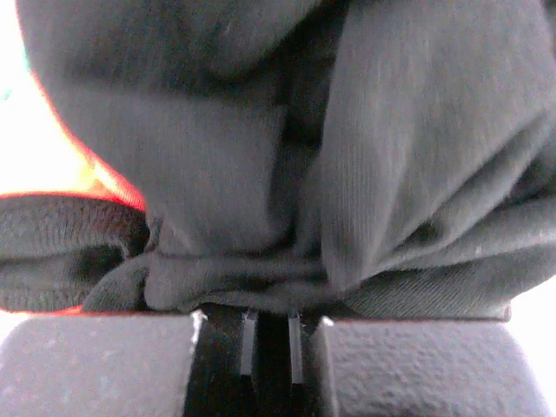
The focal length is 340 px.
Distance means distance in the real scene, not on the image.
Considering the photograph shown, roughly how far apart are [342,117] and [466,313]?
0.08 metres

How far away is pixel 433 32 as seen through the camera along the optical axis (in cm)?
6.9

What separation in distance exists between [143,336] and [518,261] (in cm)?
11.7

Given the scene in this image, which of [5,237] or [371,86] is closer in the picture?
[371,86]

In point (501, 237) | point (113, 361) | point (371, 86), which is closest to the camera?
point (113, 361)

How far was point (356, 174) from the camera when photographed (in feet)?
0.25

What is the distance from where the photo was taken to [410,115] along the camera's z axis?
0.07 meters

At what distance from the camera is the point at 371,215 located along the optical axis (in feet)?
0.26

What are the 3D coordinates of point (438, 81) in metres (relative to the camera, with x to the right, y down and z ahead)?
(0.034, -0.029, 0.073)

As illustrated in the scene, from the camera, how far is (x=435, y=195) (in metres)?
0.08

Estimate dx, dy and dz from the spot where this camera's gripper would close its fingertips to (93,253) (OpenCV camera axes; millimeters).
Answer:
(-70, -2, -19)

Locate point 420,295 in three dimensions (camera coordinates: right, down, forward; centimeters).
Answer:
(4.1, 2.4, 10.0)

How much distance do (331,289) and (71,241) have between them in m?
0.10

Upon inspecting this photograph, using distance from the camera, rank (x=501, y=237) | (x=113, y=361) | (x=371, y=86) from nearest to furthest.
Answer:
(x=113, y=361) → (x=371, y=86) → (x=501, y=237)

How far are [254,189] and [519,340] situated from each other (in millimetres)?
59

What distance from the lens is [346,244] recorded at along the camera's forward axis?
3.21 inches

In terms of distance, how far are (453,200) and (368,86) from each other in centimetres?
3.7

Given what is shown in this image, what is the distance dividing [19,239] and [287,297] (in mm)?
106

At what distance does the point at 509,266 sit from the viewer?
4.25 inches

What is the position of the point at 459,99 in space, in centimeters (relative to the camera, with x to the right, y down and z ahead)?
(4.0, -2.5, 7.5)

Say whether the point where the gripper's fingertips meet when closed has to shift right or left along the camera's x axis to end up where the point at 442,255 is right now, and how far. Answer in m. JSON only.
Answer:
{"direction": "right", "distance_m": 0.047}

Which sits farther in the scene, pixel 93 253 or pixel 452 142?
pixel 93 253

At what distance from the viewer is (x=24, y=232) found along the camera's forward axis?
0.408 feet

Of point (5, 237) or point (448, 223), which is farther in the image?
point (5, 237)

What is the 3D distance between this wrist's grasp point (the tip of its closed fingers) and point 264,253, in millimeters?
61

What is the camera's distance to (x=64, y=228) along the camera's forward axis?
126 mm
